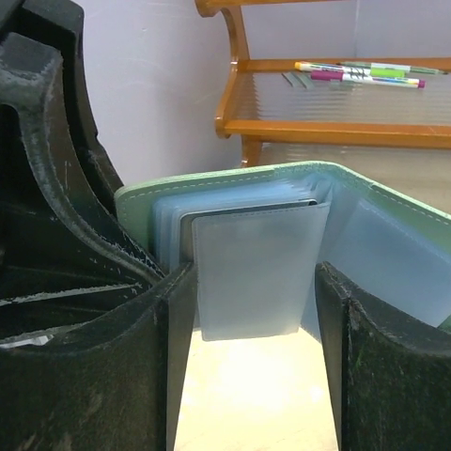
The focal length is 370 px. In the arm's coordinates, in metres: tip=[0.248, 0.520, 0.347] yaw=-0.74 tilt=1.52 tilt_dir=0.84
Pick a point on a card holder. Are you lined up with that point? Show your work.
Card holder: pixel (256, 257)
Spot straight below the gripper: (255, 269)
Gap right in the picture ~ 0.002 m
Gap up in the picture ~ 0.003 m
Picture right, in the arm's axes = (cos(yaw), sin(yaw)) = (cos(-0.74), sin(-0.74)) = (0.738, -0.674)
Picture up, in the arm's axes = (-sin(yaw), cos(yaw)) = (0.674, 0.738)
Move = gap right * picture right + gap up * picture up = 0.002 * (0.738, -0.674) + 0.003 * (0.674, 0.738) = (0.003, 0.001) m
Target = tip + move = (0.248, 0.520) + (0.003, 0.001) = (0.251, 0.521) m
Length of the move = sqrt(0.003**2 + 0.001**2) = 0.003 m
Lined up (within 0.02 m)? 0.003 < 0.02, so yes
